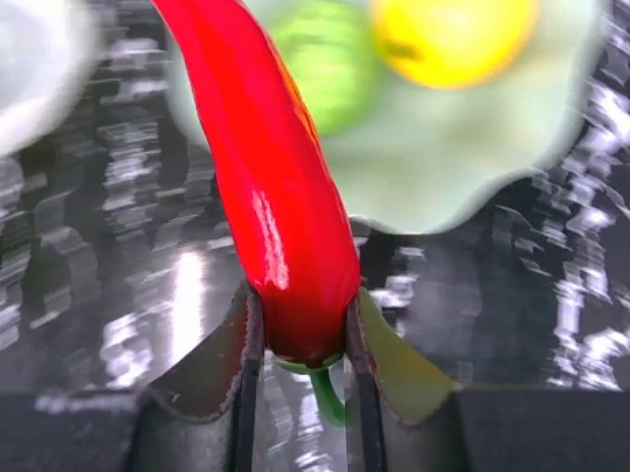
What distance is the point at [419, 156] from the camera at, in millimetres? I'd estimate 316 millimetres.
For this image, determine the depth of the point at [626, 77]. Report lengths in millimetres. About 325 millimetres.
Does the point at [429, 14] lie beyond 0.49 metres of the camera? No
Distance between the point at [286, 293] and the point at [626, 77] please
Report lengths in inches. Somewhere around 12.0 inches.
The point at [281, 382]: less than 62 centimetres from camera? Yes
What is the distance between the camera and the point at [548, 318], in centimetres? Around 33.0 centimetres.
